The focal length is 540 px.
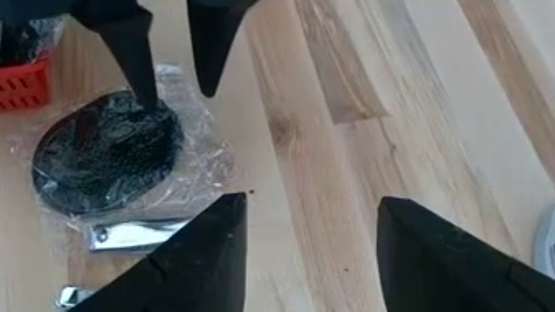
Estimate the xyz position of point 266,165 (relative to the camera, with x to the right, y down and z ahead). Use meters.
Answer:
(-0.007, 0.006, 0.347)

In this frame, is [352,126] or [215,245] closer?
[215,245]

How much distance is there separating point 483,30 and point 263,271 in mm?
256

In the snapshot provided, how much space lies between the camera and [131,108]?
35.2 cm

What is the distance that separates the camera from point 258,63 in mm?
383

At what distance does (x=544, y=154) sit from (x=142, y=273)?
358 millimetres

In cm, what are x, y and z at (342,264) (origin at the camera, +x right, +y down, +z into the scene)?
(3.8, 6.4, 32.2)

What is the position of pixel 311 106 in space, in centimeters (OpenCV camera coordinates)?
(2.3, -3.5, 37.1)

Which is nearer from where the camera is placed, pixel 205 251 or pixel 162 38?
pixel 205 251

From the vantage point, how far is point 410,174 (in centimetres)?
35.3

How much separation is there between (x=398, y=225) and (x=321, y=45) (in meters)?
0.318

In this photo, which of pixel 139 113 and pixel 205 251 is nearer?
pixel 205 251

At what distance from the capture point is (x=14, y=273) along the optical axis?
0.994 feet

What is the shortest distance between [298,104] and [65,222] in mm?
167

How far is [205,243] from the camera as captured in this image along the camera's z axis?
3.19 inches

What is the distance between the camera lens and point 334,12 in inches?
16.20

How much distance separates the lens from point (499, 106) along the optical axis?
384 millimetres

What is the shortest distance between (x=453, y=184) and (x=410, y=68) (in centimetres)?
9.3

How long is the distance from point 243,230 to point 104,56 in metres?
0.316

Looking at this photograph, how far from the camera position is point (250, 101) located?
36.8cm

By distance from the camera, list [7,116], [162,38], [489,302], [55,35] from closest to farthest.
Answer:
[489,302] → [55,35] → [7,116] → [162,38]

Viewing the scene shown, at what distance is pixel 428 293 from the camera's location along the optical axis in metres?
0.082

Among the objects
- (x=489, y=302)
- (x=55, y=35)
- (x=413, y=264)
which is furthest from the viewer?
(x=55, y=35)
